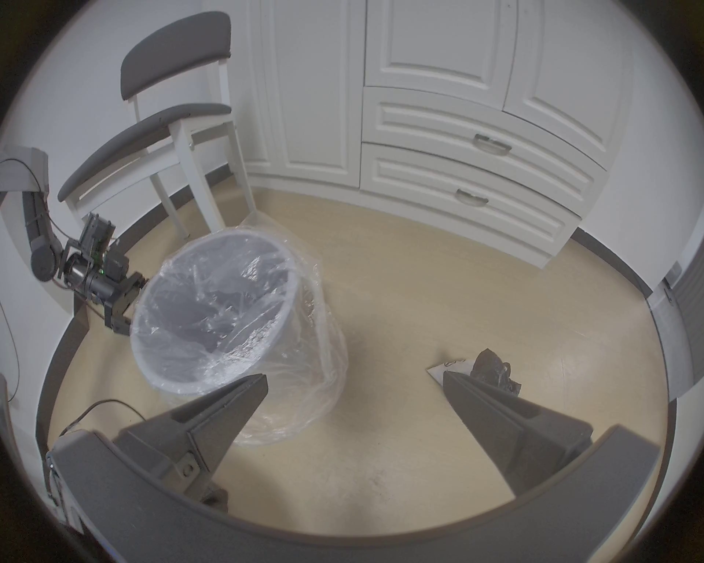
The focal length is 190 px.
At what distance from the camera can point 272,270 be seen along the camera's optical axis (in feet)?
0.728

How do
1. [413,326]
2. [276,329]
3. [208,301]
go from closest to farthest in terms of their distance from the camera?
[276,329]
[208,301]
[413,326]

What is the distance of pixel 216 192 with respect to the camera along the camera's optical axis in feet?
3.010

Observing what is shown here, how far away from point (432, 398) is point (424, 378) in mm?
44

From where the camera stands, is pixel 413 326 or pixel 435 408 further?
pixel 413 326

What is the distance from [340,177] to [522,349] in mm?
824

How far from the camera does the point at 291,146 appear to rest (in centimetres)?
66.1

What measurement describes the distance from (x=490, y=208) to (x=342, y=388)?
68.0 centimetres

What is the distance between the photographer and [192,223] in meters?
0.714

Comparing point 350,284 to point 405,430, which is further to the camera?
point 350,284

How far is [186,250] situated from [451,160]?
68.0 centimetres

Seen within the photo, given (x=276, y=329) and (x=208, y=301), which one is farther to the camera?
(x=208, y=301)

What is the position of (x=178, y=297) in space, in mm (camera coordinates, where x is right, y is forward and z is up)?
(-251, 215, -22)

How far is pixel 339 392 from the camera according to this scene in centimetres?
33.7

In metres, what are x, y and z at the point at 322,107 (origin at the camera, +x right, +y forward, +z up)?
(-0.098, 0.501, 0.592)

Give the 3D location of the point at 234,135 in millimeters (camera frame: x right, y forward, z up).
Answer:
(-371, 448, 461)

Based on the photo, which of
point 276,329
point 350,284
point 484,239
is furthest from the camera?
point 484,239

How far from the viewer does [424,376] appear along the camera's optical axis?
1.163 feet

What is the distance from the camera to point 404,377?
35.5 centimetres

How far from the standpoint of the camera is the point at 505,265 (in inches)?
22.23

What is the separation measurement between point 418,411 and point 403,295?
0.899ft

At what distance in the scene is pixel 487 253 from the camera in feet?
1.969

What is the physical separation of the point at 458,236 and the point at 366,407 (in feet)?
2.132
